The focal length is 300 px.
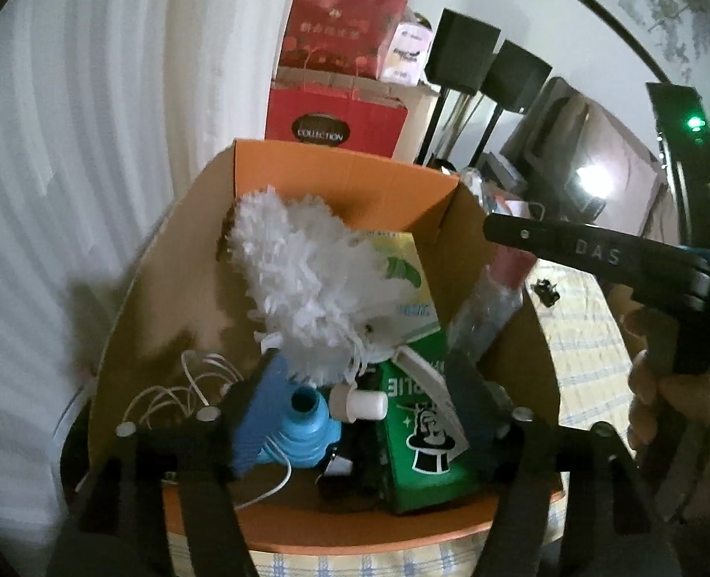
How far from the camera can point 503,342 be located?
21.7 centimetres

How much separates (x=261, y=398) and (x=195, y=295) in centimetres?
17.3

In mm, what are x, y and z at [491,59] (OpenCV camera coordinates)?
(435, -731, 685)

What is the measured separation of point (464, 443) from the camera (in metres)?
0.171

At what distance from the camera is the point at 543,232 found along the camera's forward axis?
0.124 meters

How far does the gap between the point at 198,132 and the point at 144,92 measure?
76 mm

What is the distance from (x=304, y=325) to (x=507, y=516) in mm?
144

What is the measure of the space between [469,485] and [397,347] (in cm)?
10.7

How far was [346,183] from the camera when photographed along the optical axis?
29.1 cm

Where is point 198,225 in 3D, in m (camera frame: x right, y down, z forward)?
(-0.128, -0.050, 0.218)

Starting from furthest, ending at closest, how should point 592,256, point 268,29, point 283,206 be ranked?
point 268,29, point 283,206, point 592,256

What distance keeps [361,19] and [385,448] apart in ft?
2.249

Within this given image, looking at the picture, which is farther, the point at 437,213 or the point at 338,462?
the point at 437,213

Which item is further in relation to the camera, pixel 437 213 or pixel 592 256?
pixel 437 213

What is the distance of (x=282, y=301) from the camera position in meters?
0.179

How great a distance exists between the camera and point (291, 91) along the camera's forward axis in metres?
0.473

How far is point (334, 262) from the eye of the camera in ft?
0.662

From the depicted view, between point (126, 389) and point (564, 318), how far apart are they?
46.4 cm

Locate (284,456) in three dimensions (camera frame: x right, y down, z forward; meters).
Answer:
(-0.046, 0.108, 0.168)

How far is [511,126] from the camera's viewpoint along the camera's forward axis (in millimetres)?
973

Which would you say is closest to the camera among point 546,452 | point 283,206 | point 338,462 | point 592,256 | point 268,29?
point 546,452

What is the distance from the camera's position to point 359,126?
54.7 cm

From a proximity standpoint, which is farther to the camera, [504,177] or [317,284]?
[504,177]
